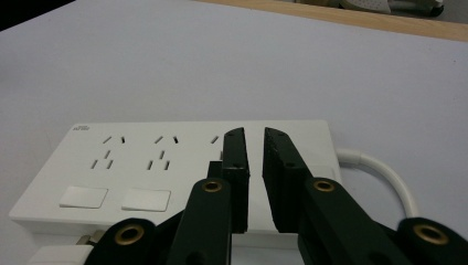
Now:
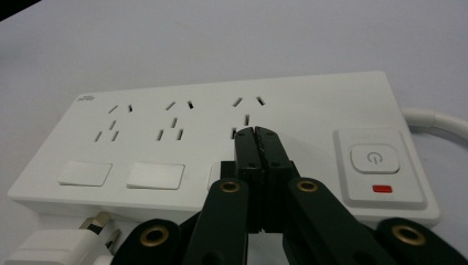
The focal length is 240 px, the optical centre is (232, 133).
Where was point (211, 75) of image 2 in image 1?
[192, 111]
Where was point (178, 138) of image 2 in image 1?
[165, 168]
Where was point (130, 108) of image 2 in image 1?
[123, 140]
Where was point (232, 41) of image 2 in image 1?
[211, 80]
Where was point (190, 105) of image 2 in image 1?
[175, 140]
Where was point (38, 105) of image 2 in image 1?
[27, 129]
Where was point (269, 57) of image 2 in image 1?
[242, 98]
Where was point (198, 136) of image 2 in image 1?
[182, 167]
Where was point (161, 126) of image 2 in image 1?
[151, 157]
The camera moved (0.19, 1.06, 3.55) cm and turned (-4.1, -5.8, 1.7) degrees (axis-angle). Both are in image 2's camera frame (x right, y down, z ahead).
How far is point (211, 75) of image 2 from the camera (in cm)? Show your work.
In image 1: (192, 111)
Lens distortion: small
Without the rotation = (192, 111) rotated by (4.1, 5.8, -1.7) degrees = (216, 95)
Shift in y = 95 - 75 = 20 px
Pixels from centre = 95 - 133 = -38 px
Depth = (focal length * move down - pixels from centre * move ahead) / shift = (240 * 1.06 - (-38) * 3.55) / 20 = (254.4 - (-134.9)) / 20 = 389.3 / 20 = 19.5 cm
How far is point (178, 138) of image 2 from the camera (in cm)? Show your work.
In image 1: (165, 168)
Lens distortion: small
Without the rotation = (165, 168) rotated by (4.1, 5.8, -1.7) degrees = (192, 152)
Shift in x = 192 - 178 = 14 px
Pixels from centre = 192 - 232 = -40 px
Depth = (focal length * move right - pixels from centre * move ahead) / shift = (240 * 0.19 - (-40) * 3.55) / 14 = (45.6 - (-142)) / 14 = 187.6 / 14 = 13.4 cm
